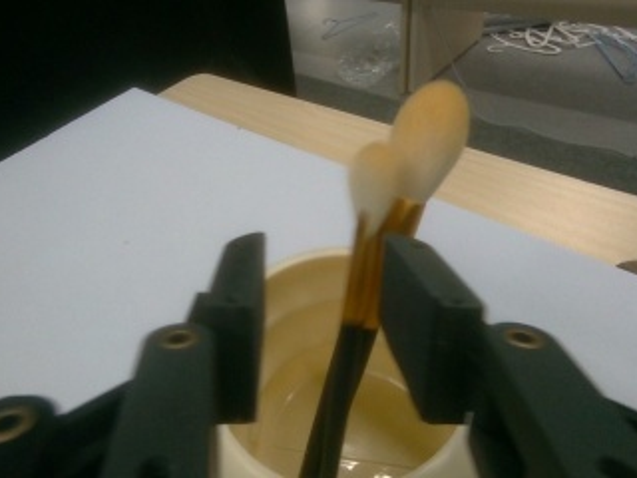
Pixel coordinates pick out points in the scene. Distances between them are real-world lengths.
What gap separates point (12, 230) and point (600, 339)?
428mm

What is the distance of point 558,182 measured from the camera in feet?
1.174

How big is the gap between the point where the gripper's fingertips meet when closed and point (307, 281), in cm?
5.9

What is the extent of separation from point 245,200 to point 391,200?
0.792 feet

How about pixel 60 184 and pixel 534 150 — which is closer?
pixel 60 184

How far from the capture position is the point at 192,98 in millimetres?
526

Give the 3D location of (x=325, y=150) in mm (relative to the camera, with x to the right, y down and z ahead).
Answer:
(6, -86, 421)

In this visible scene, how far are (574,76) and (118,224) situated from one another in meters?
1.940

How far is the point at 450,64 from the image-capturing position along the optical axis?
74.18 inches

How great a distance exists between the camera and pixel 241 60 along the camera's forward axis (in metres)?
1.324

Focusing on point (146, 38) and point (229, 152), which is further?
point (146, 38)

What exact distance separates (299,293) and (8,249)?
292 mm

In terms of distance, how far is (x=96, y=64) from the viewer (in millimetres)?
940

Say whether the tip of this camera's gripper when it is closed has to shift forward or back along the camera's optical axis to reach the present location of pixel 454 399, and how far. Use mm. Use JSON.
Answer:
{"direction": "back", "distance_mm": 34}

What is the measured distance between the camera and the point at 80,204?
1.201 feet

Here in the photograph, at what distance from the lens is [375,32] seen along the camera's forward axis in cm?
224.6

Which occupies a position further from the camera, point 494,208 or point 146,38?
point 146,38

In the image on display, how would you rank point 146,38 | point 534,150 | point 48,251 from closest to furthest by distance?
point 48,251
point 146,38
point 534,150

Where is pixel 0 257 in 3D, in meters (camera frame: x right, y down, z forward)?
(-0.256, 0.015, 0.326)

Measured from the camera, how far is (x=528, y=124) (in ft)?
5.180

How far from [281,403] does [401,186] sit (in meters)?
0.133

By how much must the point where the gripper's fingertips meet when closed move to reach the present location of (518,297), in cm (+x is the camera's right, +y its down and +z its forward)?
(11.6, 2.5, 14.7)

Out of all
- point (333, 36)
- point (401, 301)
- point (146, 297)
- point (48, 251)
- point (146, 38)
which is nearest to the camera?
point (401, 301)

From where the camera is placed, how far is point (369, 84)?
1889mm

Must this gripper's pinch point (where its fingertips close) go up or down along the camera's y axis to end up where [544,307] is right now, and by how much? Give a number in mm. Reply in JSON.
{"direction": "down", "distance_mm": 30}

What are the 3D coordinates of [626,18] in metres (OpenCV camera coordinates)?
(0.834, -0.600, 1.246)

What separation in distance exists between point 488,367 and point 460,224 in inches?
9.79
